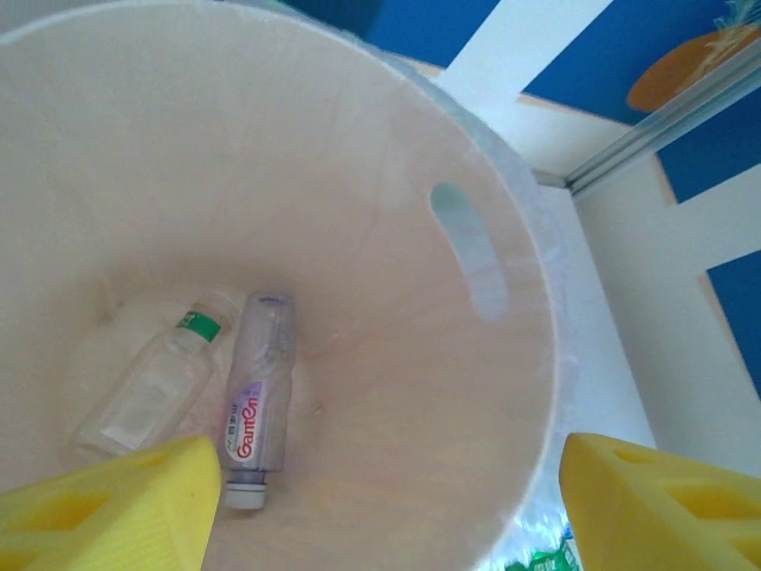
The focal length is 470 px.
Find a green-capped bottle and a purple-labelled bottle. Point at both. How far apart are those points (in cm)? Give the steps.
Green-capped bottle: at (149, 393), depth ≈ 37.2 cm
Purple-labelled bottle: at (256, 405), depth ≈ 39.0 cm
Offset in the image plane ≈ 8.3 cm
Depth offset = 39.0 - 37.2 = 1.8 cm
Straight-line distance = √(offset in the image plane² + depth offset²) = √(8.3² + 1.8²) = 8.5 cm
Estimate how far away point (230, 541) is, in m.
0.31
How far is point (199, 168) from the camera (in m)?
0.30
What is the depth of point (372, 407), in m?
0.36
